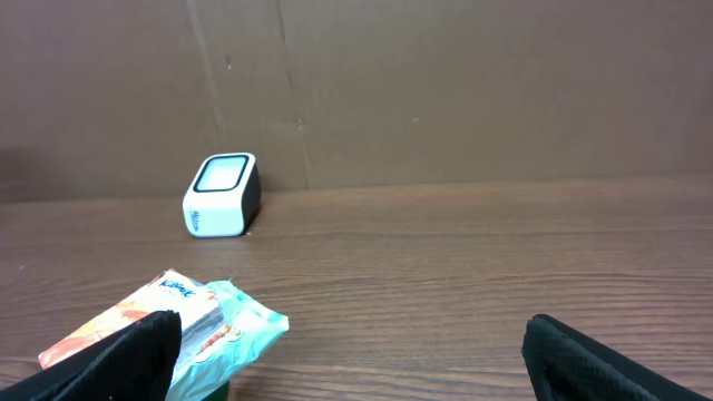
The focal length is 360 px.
fingertips to the soft green packet, forward component along the gripper's pointing direction only?
[A] 17.5 cm
[B] 12.2 cm
[C] 8.5 cm
[C]
What is the lateral distance, with direction, from the gripper tips to the soft green packet?
[A] 5.4 cm to the right
[B] 5.4 cm to the left
[B]
